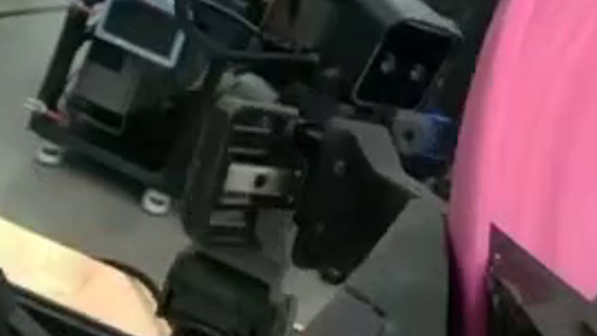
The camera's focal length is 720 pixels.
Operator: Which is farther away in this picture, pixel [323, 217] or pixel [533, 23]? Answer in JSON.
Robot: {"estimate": "pixel [323, 217]"}
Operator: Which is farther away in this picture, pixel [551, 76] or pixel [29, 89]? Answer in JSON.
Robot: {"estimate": "pixel [29, 89]"}
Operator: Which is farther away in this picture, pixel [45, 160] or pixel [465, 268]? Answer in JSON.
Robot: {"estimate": "pixel [45, 160]"}
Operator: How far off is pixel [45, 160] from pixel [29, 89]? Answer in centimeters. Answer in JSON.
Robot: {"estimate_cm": 63.7}
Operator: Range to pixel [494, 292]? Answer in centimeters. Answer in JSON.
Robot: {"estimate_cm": 7.9}
